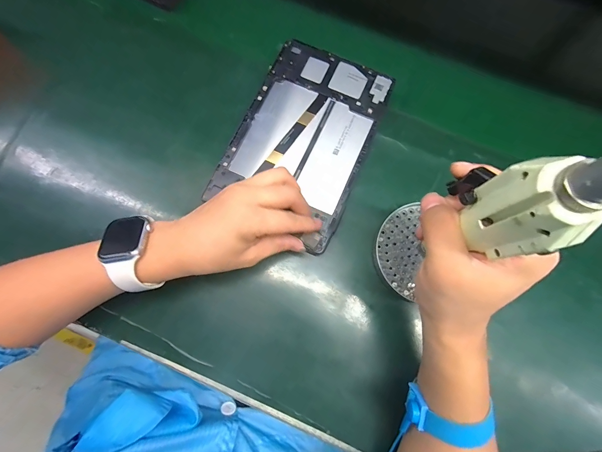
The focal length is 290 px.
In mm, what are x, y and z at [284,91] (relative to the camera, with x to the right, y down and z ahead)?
(-21, -166, 363)

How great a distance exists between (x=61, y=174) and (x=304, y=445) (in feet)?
1.590

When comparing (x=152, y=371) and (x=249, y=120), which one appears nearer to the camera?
(x=249, y=120)

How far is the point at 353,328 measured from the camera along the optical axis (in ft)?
1.075

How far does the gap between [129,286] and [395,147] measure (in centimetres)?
33.8

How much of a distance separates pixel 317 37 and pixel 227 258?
494mm

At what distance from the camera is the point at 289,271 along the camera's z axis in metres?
0.341

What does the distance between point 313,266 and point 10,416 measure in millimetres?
1209

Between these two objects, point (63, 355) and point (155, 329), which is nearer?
point (155, 329)

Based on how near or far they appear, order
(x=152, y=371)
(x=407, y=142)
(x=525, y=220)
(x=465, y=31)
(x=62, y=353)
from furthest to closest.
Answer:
1. (x=62, y=353)
2. (x=465, y=31)
3. (x=152, y=371)
4. (x=407, y=142)
5. (x=525, y=220)

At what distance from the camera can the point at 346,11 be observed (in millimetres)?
544

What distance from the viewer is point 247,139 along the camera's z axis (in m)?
0.348

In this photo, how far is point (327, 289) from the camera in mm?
336

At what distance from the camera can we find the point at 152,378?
0.420m

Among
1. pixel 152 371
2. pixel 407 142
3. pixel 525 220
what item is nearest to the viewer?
pixel 525 220

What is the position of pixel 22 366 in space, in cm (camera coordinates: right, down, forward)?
(-90.3, 45.4, 94.7)

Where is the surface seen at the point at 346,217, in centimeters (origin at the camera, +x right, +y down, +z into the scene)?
(5.6, -1.0, 35.8)

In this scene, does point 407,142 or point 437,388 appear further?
point 407,142

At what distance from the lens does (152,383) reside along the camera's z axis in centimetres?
41.5

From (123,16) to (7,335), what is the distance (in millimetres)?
430

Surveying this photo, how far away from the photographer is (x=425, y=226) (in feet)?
0.651

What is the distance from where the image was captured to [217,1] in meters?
0.474

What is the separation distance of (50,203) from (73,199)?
0.031 metres
